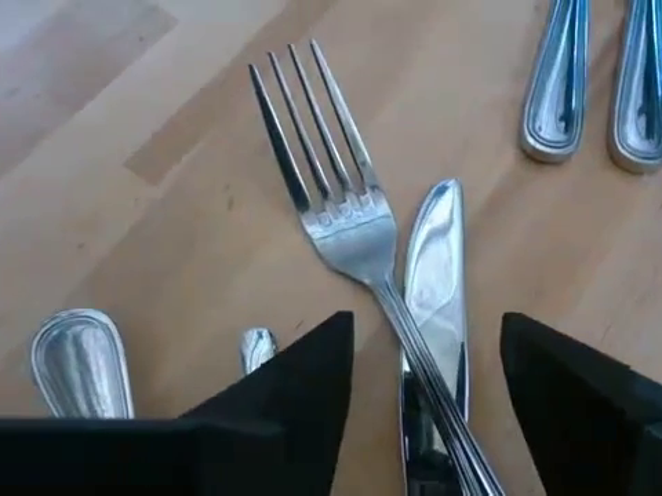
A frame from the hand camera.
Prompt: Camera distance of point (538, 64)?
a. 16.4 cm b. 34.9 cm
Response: a

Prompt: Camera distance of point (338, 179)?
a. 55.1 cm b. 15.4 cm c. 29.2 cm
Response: b

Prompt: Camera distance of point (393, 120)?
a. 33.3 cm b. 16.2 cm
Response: b

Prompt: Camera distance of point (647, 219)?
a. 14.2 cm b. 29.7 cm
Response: a

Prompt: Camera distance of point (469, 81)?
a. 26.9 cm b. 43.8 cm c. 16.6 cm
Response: c

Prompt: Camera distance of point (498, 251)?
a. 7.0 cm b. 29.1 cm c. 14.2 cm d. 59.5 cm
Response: c

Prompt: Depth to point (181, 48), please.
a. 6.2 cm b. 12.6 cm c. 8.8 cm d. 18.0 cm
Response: d

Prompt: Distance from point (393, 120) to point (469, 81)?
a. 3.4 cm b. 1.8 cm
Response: a

